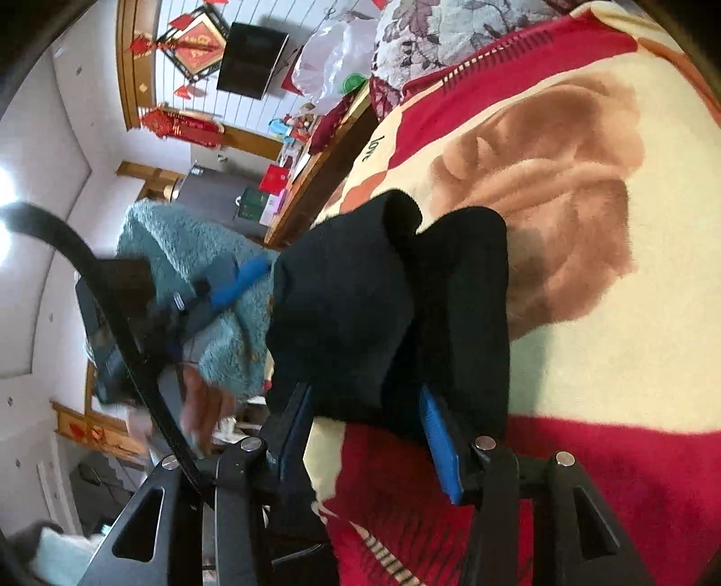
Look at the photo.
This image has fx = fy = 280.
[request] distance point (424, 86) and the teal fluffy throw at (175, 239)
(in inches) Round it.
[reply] 22 in
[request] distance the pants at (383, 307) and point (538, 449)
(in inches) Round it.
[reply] 4 in
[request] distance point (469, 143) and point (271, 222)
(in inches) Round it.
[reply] 65 in
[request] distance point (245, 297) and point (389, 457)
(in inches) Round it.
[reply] 18 in
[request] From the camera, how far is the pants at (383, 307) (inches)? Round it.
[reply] 5 in
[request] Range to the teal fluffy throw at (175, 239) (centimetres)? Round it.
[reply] 50 cm
